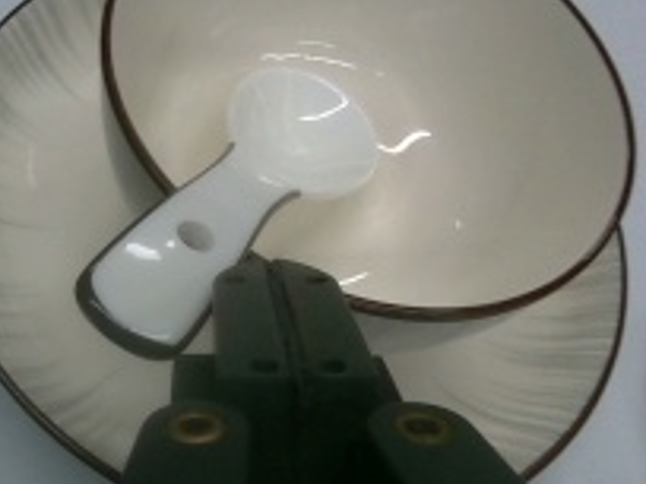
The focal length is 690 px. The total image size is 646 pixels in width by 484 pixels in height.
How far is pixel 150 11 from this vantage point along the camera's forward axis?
15.0 cm

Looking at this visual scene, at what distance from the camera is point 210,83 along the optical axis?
0.178 meters

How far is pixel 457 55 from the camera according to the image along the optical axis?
0.638 ft

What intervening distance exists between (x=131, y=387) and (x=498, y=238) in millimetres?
97

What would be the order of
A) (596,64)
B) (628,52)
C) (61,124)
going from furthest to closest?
(628,52), (61,124), (596,64)

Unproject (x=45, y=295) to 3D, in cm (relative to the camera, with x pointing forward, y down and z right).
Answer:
(16.6, 1.4, -7.0)

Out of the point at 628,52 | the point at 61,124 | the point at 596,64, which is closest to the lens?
the point at 596,64

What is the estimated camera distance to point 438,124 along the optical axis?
0.202m

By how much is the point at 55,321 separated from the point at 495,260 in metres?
0.107

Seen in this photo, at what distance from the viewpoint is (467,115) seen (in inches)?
7.77

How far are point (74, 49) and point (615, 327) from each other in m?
0.167

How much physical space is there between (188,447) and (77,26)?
166 millimetres

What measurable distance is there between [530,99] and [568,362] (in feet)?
0.218

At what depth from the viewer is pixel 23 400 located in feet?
0.430

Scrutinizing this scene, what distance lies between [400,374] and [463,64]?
0.085 metres

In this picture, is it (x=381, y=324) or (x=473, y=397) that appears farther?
(x=473, y=397)

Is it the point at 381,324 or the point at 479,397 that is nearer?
the point at 381,324

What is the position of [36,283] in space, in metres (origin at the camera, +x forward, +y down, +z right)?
(0.166, 0.010, -0.073)

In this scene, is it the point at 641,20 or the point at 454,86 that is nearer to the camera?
the point at 454,86

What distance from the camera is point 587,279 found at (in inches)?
7.87

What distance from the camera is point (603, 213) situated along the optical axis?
0.489 ft

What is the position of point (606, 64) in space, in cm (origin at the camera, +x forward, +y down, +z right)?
(16.9, -4.0, 6.2)

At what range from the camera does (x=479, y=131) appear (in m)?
0.194
